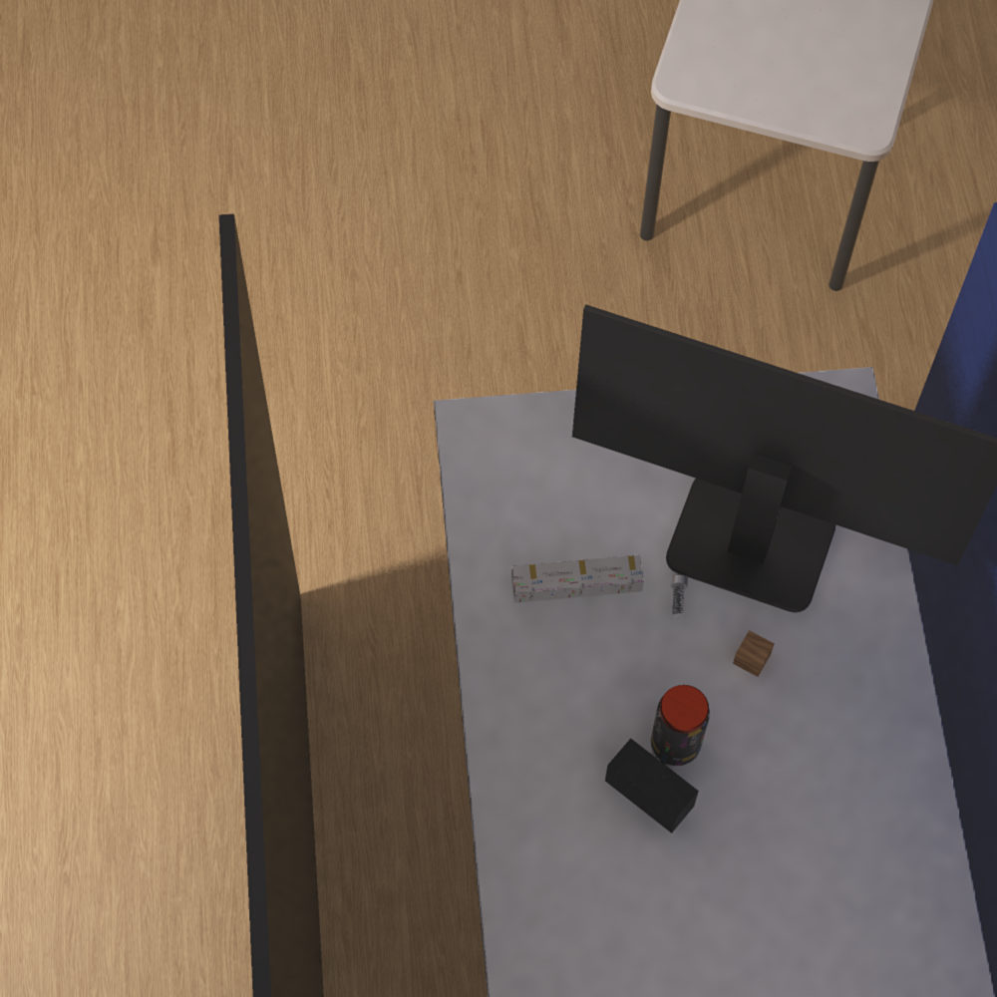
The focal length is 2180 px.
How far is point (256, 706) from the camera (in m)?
2.514
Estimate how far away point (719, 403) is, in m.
2.860
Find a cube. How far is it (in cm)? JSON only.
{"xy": [753, 653], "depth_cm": 306.6}
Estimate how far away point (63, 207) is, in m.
4.276
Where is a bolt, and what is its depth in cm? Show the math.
Location: (678, 594)
Edges: (679, 574), (679, 617)
Span in pixels = 617 − 574 = 43 px
True span ≈ 6.3 cm
Depth = focal length × true span ÷ span in pixels = 2180 × 6.3 ÷ 43 = 319.4 cm
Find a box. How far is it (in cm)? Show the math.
Location: (577, 578)
Edges: (513, 584), (641, 572)
Span in pixels = √((641 − 513)² + (584 − 572)²) = 129 px
True span ≈ 18.5 cm
Depth = focal length × true span ÷ span in pixels = 2180 × 18.5 ÷ 129 = 312.6 cm
